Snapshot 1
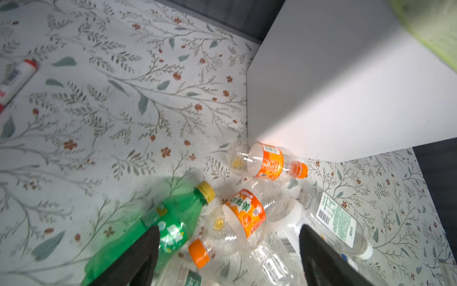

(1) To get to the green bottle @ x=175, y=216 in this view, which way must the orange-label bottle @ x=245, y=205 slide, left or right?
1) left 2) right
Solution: 1) left
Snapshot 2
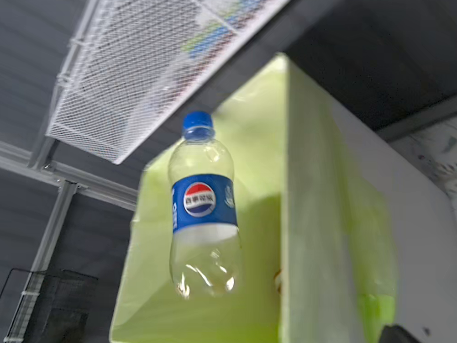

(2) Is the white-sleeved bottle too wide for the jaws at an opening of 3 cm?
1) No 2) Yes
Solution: 2) Yes
